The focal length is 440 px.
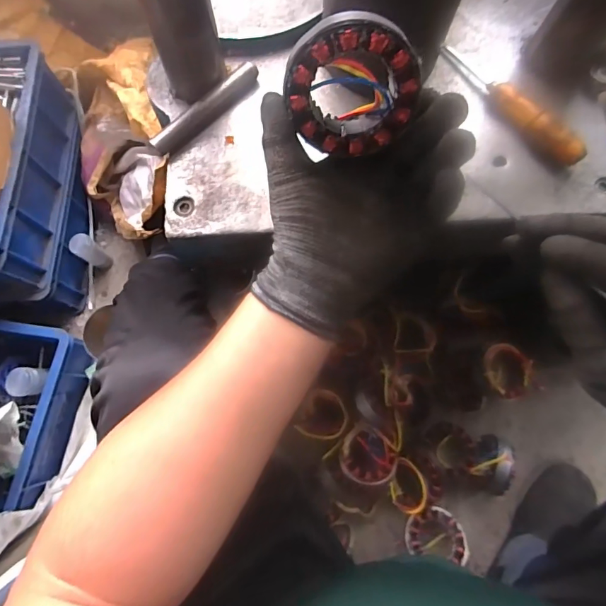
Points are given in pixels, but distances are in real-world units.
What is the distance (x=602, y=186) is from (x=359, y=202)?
30.1cm

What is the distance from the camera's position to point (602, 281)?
25.0 cm

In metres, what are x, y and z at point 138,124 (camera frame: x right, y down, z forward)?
(-0.233, -0.255, 0.567)

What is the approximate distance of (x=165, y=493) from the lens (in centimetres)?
27.9

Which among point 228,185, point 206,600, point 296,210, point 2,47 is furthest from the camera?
point 2,47

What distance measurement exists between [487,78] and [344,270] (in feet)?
1.058

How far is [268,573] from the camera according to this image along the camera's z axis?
384mm

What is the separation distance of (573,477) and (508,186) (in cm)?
55.5

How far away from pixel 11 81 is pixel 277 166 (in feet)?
2.010

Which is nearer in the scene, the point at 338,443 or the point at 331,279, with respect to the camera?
the point at 331,279

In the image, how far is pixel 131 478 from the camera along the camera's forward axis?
28.1cm

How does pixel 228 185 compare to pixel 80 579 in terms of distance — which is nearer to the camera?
pixel 80 579

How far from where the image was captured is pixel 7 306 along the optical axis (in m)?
0.756

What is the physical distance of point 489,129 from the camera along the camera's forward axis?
441 millimetres

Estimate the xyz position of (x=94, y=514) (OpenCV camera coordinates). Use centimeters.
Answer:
(-12.8, 12.3, 28.0)

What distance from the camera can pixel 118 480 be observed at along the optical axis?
283 mm

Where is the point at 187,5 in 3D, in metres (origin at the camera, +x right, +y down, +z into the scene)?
(-0.099, -0.255, 0.330)

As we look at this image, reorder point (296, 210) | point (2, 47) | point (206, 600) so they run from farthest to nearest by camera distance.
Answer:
point (2, 47)
point (206, 600)
point (296, 210)

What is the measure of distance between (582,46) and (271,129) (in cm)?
35.3

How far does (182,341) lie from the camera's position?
38.3 cm

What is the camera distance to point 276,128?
10.57 inches

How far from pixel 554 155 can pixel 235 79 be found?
32.8 cm
